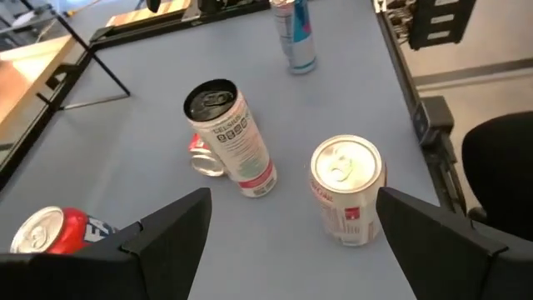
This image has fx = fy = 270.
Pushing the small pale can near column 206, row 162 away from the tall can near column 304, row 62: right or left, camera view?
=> left
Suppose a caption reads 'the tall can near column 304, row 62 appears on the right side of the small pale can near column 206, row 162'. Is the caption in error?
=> no
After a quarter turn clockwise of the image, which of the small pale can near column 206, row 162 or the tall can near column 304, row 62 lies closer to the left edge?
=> the small pale can
